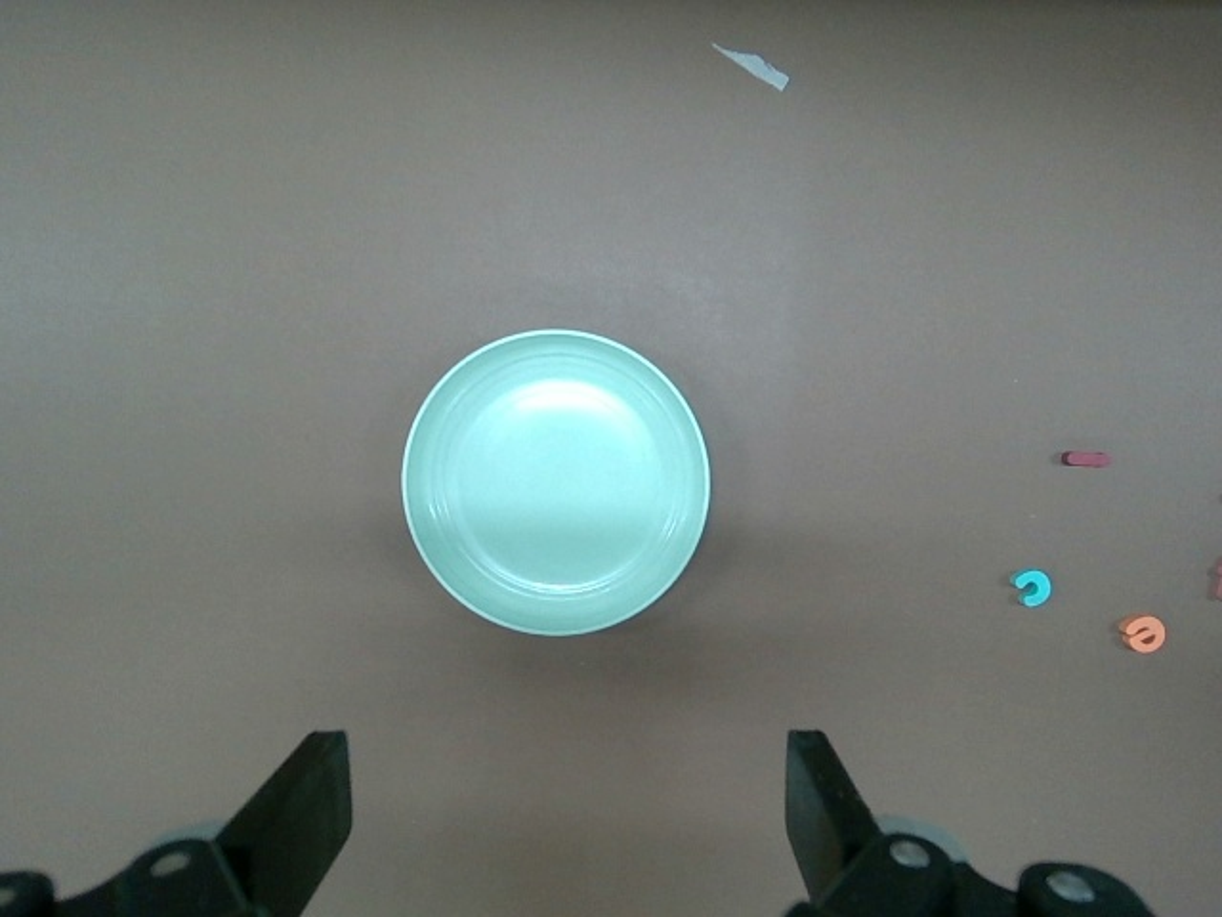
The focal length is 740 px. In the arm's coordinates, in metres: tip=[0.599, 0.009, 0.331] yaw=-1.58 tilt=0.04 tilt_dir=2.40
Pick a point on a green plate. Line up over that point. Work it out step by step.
Green plate: at (558, 459)
Where the gripper would land: (615, 501)
Error right in the picture ≈ -0.037 m
Error up in the picture ≈ 0.029 m
Picture right, in the arm's axes = (cos(yaw), sin(yaw)) = (cos(-1.58), sin(-1.58)) = (-0.009, -1.000)
Picture up, in the arm's axes = (-sin(yaw), cos(yaw)) = (1.000, -0.009)
Move = error right · picture right + error up · picture up = -0.037 · (-0.009, -1.000) + 0.029 · (1.000, -0.009) = (0.029, 0.037) m
New position = tip + move = (0.599, 0.009) + (0.029, 0.037) = (0.628, 0.046) m
Length of the move = √(0.029² + 0.037²) = 0.047 m
Already lined up (within 0.02 m)? 0.047 ≥ 0.02, so no
